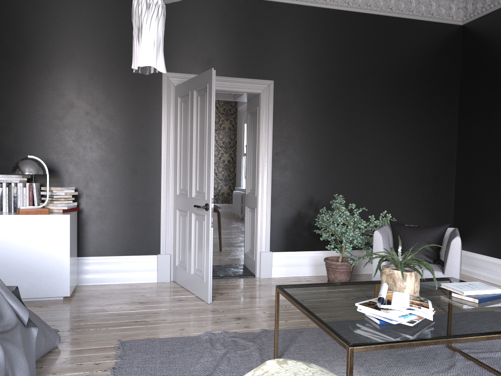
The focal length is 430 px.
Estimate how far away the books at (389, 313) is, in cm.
235.0
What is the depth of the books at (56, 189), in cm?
472.5
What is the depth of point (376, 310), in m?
2.342
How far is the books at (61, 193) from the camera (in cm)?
474.9
